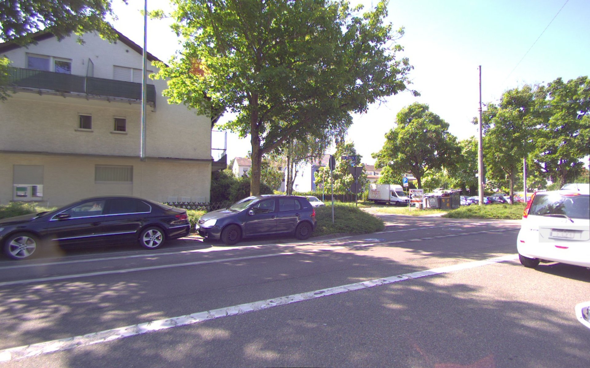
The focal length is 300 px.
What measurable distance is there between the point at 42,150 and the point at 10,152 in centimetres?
148

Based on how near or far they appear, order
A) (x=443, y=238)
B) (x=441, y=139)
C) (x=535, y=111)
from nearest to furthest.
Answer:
(x=443, y=238), (x=535, y=111), (x=441, y=139)

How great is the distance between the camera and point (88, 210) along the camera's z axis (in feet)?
29.2

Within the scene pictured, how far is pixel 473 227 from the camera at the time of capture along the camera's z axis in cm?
1294

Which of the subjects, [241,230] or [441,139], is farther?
[441,139]

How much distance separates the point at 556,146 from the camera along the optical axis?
2741 cm

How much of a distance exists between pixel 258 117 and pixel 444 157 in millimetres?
23241

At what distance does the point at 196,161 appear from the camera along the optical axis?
18.0 m

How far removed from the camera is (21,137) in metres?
15.0

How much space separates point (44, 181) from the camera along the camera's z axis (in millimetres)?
15320

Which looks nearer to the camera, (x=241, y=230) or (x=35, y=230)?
(x=35, y=230)

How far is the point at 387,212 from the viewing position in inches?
907

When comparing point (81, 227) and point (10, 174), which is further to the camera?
point (10, 174)

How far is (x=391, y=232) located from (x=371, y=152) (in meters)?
17.7

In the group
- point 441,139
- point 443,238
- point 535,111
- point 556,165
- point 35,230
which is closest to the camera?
point 35,230

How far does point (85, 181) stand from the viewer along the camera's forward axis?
15990 millimetres

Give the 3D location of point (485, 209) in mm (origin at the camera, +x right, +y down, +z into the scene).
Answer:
(12940, 1543, 20796)

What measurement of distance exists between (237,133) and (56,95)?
8912 millimetres

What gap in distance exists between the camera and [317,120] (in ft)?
39.2

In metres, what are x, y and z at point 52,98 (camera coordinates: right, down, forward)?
(-12.43, -4.26, 15.36)

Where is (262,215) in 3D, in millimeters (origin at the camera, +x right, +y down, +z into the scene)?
(-1112, 912, 9778)

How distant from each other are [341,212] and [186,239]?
23.6 feet

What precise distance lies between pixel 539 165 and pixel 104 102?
37.8 metres
